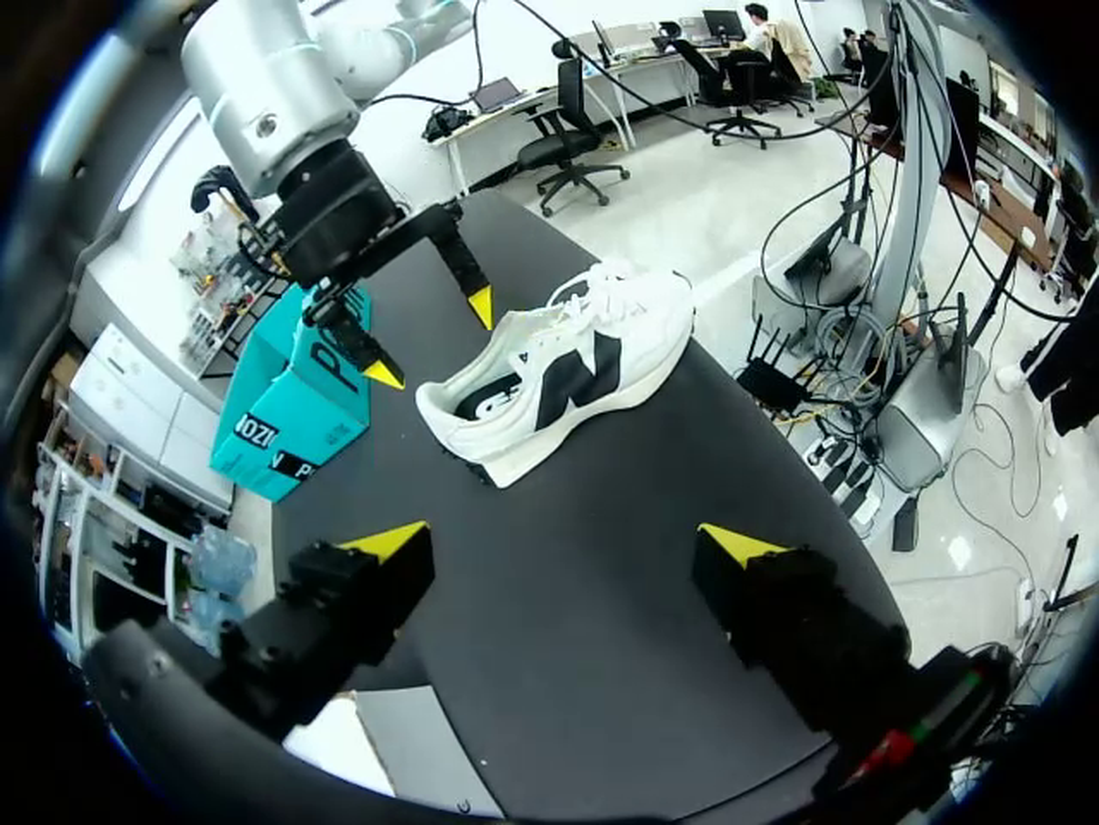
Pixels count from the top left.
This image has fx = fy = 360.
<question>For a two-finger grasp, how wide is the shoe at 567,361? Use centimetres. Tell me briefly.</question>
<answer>The shoe at 567,361: about 11.4cm.</answer>
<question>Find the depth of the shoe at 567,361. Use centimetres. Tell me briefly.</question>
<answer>Approximately 30.2cm.</answer>
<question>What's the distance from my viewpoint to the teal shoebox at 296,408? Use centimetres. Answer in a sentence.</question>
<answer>I'd say 39.7cm.</answer>
